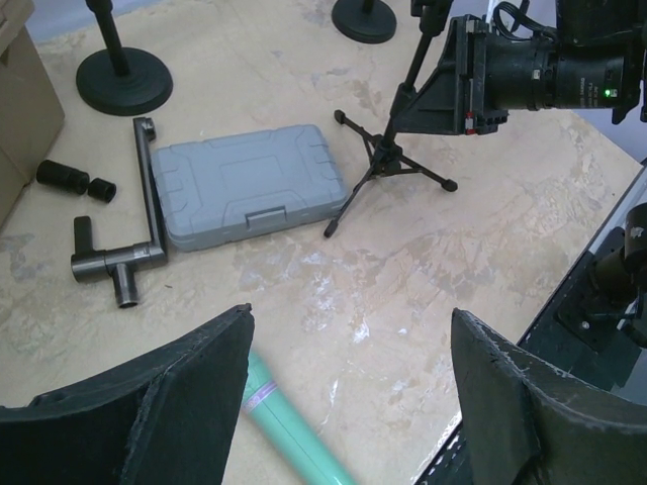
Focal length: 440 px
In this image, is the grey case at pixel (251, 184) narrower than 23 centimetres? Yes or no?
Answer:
Yes.
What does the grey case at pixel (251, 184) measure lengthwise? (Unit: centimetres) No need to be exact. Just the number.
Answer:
19
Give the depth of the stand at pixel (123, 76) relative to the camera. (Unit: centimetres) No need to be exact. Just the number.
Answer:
54
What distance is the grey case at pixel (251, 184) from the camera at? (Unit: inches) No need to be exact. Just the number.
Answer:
19
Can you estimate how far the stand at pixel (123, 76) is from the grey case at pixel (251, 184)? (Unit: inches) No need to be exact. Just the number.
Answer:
9
